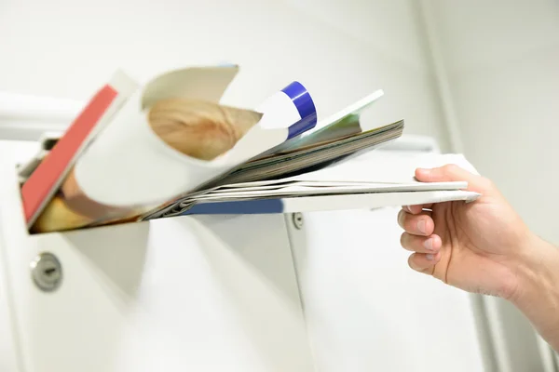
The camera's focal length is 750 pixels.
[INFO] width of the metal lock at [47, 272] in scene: 2.4 cm.
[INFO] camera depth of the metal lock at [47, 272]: 46.4 cm.
